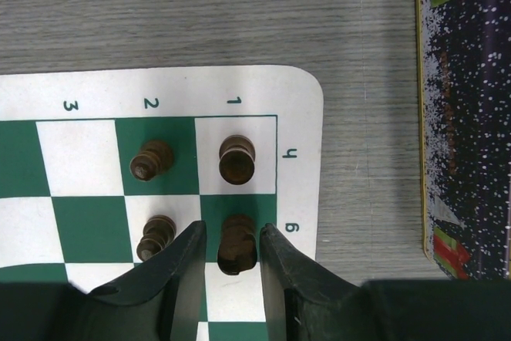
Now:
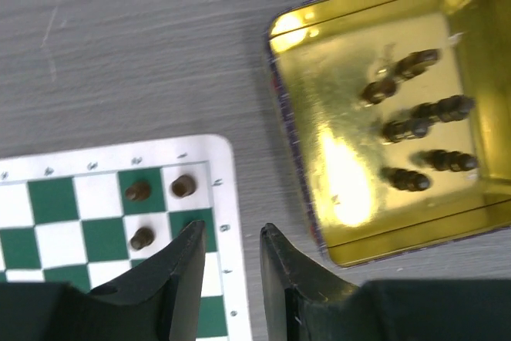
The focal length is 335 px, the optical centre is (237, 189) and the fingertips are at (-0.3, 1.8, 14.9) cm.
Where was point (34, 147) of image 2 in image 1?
out of view
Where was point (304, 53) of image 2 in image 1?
out of view
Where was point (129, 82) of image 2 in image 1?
out of view
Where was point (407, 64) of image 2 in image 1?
out of view
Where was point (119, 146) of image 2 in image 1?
[118, 75]
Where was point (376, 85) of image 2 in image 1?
out of view
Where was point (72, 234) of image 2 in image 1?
[38, 218]
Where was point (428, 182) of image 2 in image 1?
out of view
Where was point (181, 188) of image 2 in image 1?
[226, 158]
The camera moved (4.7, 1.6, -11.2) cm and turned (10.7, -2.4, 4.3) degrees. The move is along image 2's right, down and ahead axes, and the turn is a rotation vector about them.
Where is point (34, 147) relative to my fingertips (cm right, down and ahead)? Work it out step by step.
Match in image 1: out of view, so can't triangulate
Depth by eye ≈ 27.1 cm
Right of the camera ≈ -16.6 cm
Down from the camera ≈ -3.4 cm
From the fingertips = (right, down, depth) - fingertips = (-16.6, -3.4, 27.1) - (-0.3, 1.8, 14.9) = (-16.3, -5.2, 12.2) cm
Between the fingers? no
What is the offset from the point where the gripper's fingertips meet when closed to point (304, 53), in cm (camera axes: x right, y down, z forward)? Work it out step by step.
Match in image 1: out of view, so can't triangulate
Depth by eye ≈ 25.1 cm
Right of the camera = (x - centre x) * depth / focal length = (304 - 237) * 25.1 / 335 = 5.0 cm
Down from the camera = (y - centre y) * depth / focal length = (53 - 189) * 25.1 / 335 = -10.2 cm
From the fingertips = (right, down, depth) - fingertips = (5.0, -10.2, 25.1) - (-0.3, 1.8, 14.9) = (5.3, -12.0, 10.2) cm
Between the fingers? no
